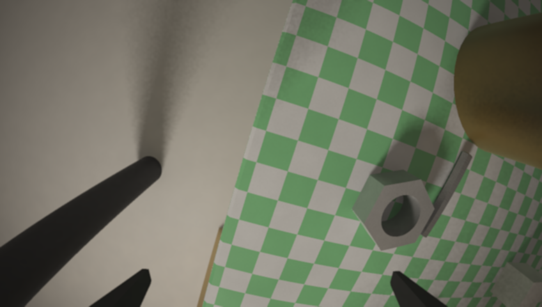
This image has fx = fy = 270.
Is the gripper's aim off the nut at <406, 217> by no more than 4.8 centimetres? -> No.
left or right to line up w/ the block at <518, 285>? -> Right, I think.
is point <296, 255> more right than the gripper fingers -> Yes.
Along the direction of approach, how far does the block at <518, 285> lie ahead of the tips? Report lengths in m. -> Roughly 0.034 metres ahead of the tips.
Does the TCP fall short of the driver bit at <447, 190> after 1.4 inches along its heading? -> Yes.
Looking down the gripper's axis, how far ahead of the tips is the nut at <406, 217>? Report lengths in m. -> It's 0.044 metres.
